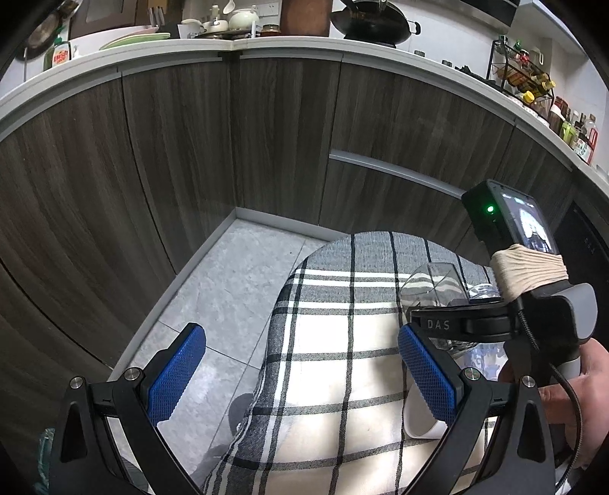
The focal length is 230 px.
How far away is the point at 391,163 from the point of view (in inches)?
26.93

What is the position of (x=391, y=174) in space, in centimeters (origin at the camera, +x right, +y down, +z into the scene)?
(29.8, -28.0, 70.4)

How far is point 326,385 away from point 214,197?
80.5cm

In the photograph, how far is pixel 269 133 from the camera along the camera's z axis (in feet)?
2.411

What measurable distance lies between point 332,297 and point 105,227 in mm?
504

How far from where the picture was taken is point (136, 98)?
0.327 m

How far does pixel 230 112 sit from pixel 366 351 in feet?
2.811

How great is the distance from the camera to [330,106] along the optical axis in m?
0.611

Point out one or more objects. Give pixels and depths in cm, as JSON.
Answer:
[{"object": "white cup", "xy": [423, 419], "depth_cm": 13.8}]

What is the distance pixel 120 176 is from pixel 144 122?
14.1cm

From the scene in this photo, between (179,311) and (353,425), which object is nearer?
(353,425)

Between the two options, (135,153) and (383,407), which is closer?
(383,407)

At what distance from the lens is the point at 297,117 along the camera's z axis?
66.8cm

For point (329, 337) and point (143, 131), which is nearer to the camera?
point (329, 337)

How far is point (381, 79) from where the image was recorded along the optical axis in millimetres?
500

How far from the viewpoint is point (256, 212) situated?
1013 millimetres

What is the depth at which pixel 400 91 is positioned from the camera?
505 mm

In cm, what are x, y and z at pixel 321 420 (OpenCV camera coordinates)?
(1.7, 14.0, 16.8)
